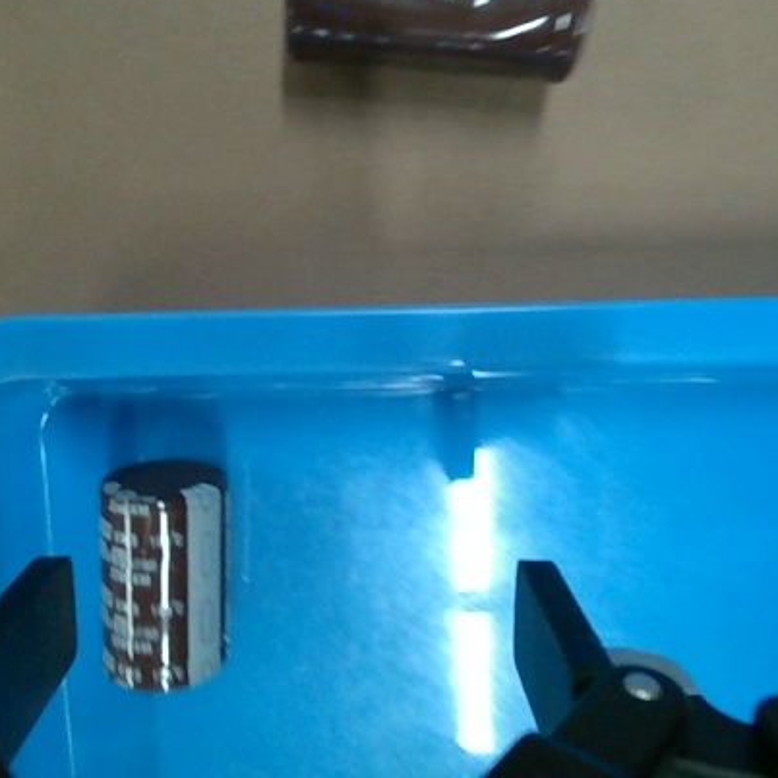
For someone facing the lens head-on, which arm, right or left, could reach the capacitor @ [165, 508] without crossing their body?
right
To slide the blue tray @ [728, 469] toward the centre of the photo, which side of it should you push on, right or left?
right
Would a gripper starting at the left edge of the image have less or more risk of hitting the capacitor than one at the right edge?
more
